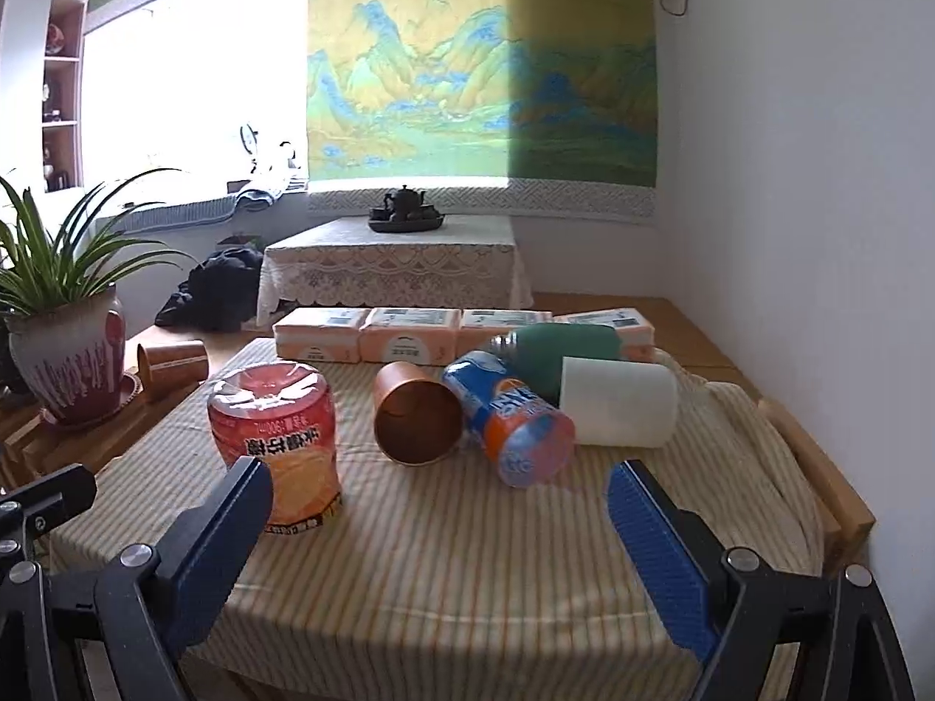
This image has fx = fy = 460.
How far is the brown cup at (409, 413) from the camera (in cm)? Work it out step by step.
True size ≈ 7.1 cm
Edge pixels: (373, 413), (463, 413)
Size in pixels = 463 - 373 = 90 px
Depth = focal length · true size / size in pixels = 460 · 7.1 / 90 = 36.3 cm
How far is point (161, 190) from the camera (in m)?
2.535
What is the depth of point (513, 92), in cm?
158.9
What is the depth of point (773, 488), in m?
0.297
